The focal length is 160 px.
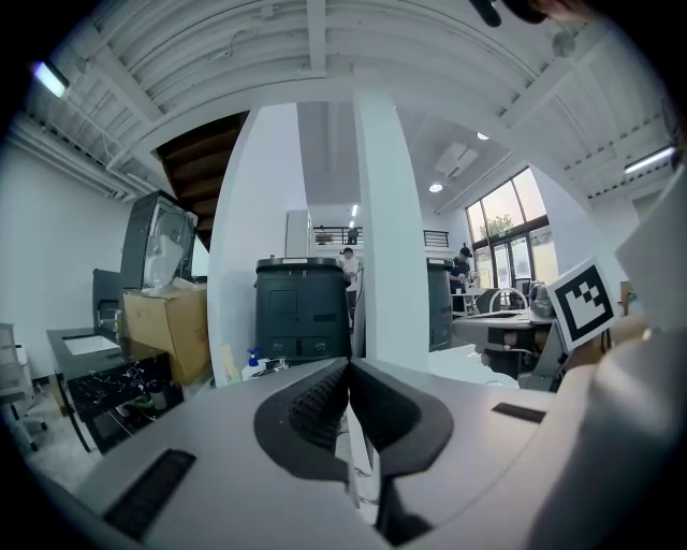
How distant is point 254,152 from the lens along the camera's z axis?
97.2 cm

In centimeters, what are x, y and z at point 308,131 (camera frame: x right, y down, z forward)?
(-83.9, -329.9, 291.3)

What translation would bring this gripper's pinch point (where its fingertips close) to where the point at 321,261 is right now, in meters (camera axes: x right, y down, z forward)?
(-0.135, -0.132, 0.737)

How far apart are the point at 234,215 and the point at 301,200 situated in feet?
7.160

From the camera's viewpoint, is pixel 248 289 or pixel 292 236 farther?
pixel 292 236

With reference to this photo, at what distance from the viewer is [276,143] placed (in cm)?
134.8

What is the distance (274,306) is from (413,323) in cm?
69.8

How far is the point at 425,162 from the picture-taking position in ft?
12.497

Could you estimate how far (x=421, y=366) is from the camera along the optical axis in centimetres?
54.7

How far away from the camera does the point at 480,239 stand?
475.4 centimetres

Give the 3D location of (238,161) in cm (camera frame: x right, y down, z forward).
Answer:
(-70.3, -75.8, 82.2)

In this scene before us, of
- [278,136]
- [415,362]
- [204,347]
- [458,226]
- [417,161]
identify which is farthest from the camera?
[458,226]

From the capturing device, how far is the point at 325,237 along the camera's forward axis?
17.505ft

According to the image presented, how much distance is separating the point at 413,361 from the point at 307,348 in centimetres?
54.7

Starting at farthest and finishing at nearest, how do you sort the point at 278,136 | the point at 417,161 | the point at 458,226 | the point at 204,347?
the point at 458,226, the point at 417,161, the point at 278,136, the point at 204,347

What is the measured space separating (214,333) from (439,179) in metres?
6.263

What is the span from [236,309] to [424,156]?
5.275 meters

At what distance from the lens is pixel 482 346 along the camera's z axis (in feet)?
0.503

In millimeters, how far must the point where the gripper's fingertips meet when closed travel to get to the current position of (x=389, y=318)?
483

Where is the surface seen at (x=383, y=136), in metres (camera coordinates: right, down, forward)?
(0.186, -0.680, 0.634)

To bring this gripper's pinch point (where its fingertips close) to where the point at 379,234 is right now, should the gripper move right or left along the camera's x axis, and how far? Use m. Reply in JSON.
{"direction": "right", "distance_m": 0.118}

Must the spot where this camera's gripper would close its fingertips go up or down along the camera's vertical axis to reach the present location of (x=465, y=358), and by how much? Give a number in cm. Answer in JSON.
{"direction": "down", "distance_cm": 36.1}

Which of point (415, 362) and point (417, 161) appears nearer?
point (415, 362)

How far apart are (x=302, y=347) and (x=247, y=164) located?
49.84 inches

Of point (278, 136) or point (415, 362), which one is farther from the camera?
point (278, 136)

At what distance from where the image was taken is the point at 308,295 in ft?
2.828

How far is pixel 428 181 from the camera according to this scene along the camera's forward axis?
4457mm
